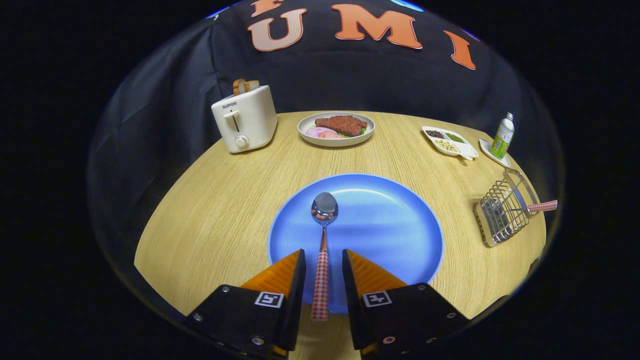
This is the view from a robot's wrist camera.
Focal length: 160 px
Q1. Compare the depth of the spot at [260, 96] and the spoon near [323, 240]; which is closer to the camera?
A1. the spoon near [323, 240]

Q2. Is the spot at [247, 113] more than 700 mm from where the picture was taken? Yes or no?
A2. no

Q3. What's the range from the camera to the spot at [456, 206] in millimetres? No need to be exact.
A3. 204 mm

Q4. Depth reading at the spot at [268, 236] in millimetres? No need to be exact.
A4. 167 mm

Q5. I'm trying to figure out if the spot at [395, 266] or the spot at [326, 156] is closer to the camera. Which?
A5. the spot at [395, 266]

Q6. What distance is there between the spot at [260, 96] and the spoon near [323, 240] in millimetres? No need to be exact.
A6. 361 mm

